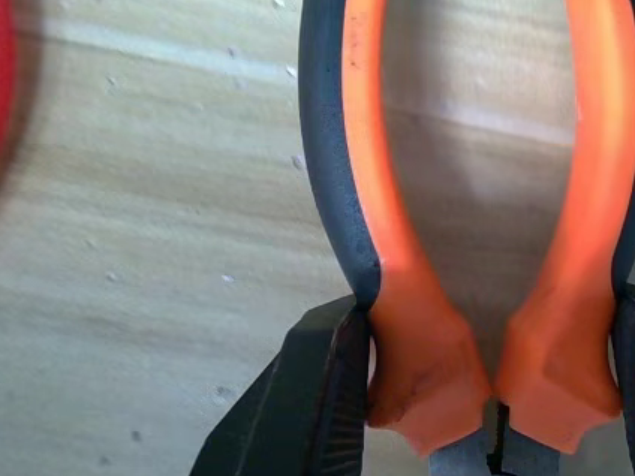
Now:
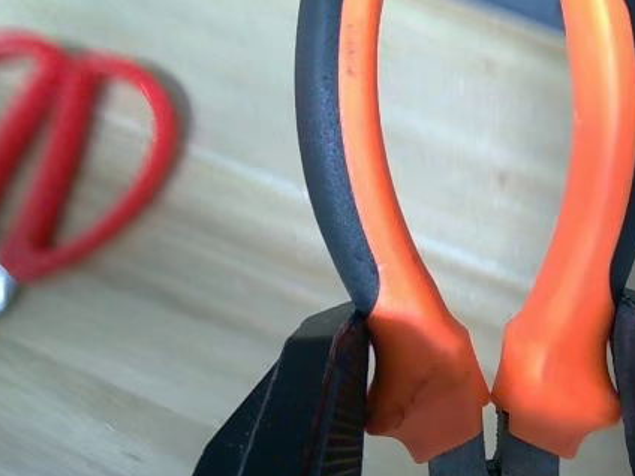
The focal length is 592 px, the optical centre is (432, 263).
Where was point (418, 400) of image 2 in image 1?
moved
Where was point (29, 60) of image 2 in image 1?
out of view
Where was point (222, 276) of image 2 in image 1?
[226, 259]
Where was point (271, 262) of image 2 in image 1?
[304, 219]
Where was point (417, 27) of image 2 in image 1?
out of view
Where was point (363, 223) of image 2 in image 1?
moved
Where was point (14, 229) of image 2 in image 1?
out of view
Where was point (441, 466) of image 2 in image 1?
moved
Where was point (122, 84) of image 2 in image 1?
out of view
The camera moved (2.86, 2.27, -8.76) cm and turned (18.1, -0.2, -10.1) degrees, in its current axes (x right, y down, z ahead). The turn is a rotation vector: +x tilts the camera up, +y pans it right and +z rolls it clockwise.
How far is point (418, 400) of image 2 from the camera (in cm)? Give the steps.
Match in image 1: it moved, so can't triangulate
Depth by eye ≈ 9.0 cm
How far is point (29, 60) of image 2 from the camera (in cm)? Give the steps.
Match in image 1: out of view, so can't triangulate
Depth by eye ≈ 20.9 cm
